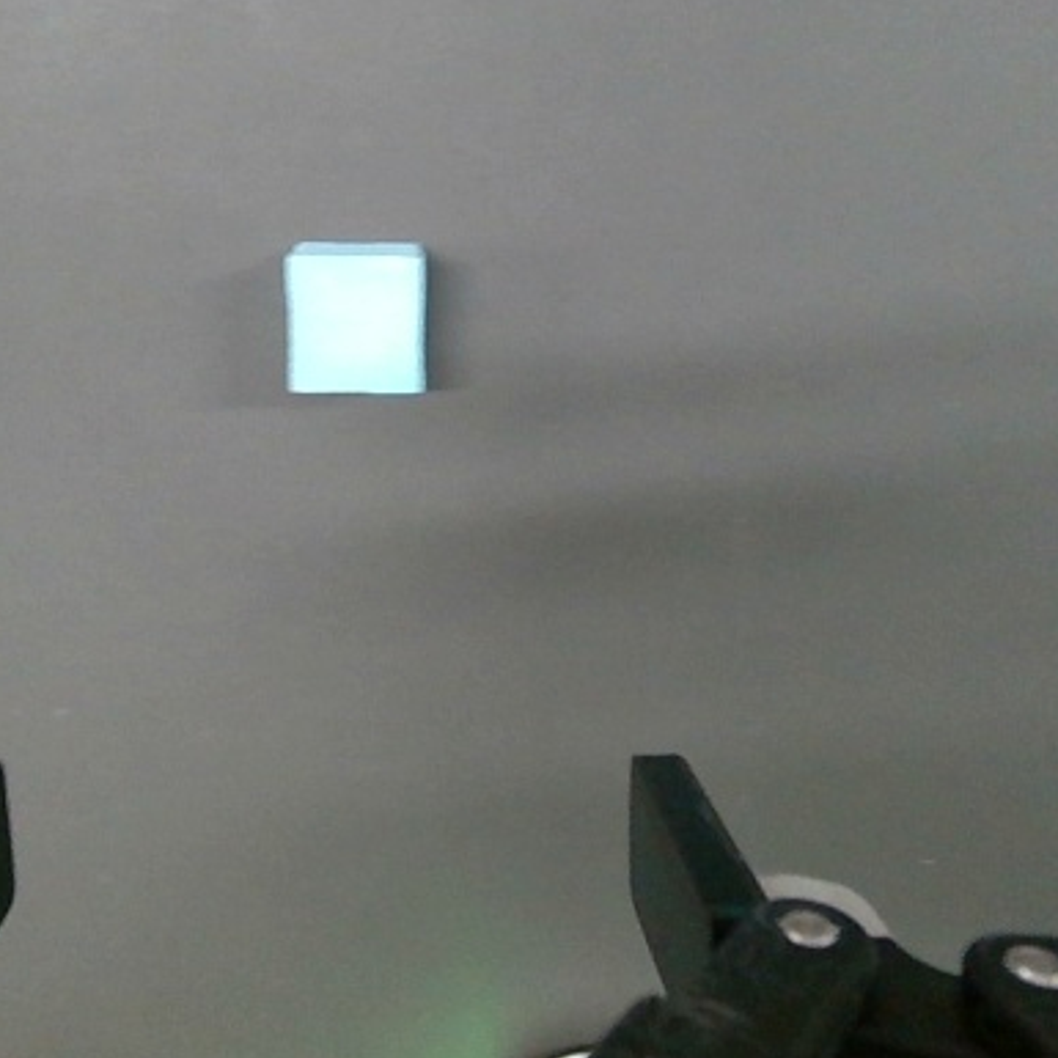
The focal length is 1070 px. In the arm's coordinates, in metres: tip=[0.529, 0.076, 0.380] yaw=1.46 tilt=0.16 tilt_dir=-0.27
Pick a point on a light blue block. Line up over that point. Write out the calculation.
Light blue block: at (355, 295)
Where the gripper would land: (384, 393)
Offset right in the image ≈ -0.012 m
Offset up in the image ≈ 0.043 m
Image right, in the arm's axes = (cos(yaw), sin(yaw)) = (cos(1.46), sin(1.46)) = (0.111, 0.994)
Image up, in the arm's axes = (-sin(yaw), cos(yaw)) = (-0.994, 0.111)
Move = offset right × image right + offset up × image up = -0.012 × (0.111, 0.994) + 0.043 × (-0.994, 0.111) = (-0.044, -0.007) m
Goal = tip + move = (0.529, 0.076) + (-0.044, -0.007) = (0.485, 0.069) m
Length of the move = √((-0.044)² + (-0.007)²) = 0.045 m
Lined up already (within 0.02 m)? 0.045 ≥ 0.02, so no
